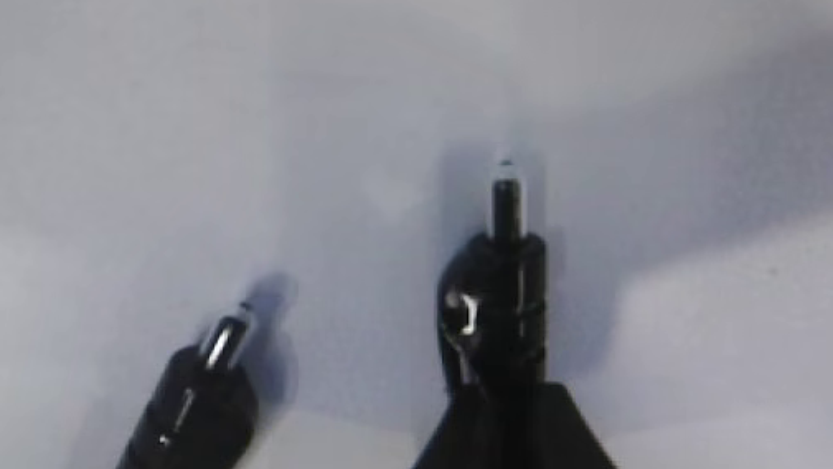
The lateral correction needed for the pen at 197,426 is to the left.
